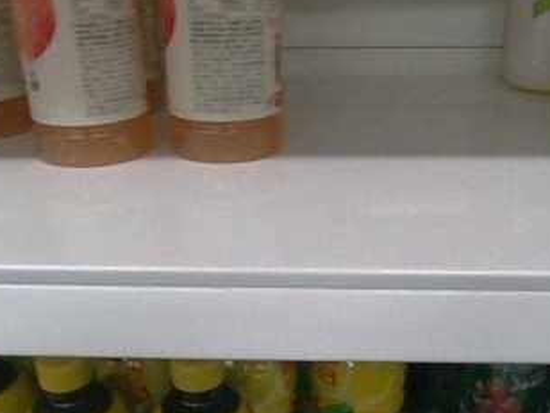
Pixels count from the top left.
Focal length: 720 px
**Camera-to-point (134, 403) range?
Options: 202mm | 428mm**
428mm

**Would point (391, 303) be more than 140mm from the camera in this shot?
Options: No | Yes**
Yes

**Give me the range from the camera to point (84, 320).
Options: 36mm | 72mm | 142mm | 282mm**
282mm

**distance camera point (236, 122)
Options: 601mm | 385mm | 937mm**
385mm

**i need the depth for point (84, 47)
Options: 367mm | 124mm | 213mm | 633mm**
367mm

